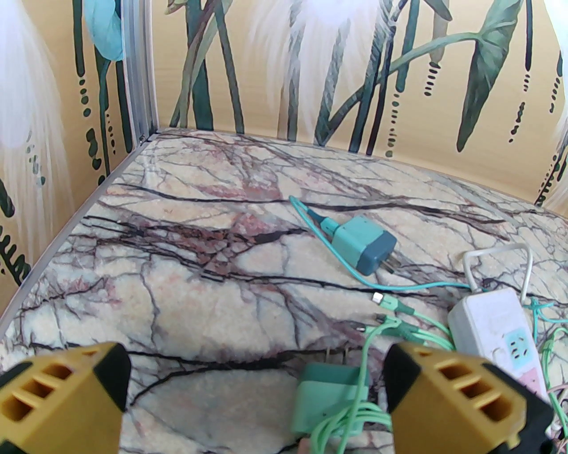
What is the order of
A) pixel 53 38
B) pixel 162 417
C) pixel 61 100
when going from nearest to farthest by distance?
pixel 162 417
pixel 53 38
pixel 61 100

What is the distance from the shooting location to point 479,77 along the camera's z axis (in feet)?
0.983

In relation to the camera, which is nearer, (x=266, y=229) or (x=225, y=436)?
(x=225, y=436)

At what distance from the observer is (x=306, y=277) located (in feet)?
0.781

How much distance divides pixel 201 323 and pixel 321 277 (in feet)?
0.340

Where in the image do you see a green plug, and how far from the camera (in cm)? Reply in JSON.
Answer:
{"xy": [328, 397], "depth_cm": 13.9}

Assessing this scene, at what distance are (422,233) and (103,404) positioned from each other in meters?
0.314

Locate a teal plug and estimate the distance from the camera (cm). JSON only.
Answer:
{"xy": [364, 244], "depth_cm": 22.6}

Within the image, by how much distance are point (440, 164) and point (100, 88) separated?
1.748 ft

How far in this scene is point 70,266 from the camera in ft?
0.736

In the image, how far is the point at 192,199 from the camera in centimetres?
30.2

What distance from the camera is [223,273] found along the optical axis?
0.775ft

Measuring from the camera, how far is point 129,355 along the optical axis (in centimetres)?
17.5

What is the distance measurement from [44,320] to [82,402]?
0.180 metres

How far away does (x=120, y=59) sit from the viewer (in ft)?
1.187

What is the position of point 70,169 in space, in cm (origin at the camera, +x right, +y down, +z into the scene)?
(-24.6, -6.4, 32.3)

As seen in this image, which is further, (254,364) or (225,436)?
(254,364)

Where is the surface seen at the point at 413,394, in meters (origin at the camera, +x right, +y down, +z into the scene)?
(0.047, 0.054, 0.068)

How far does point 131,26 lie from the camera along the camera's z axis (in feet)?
1.106
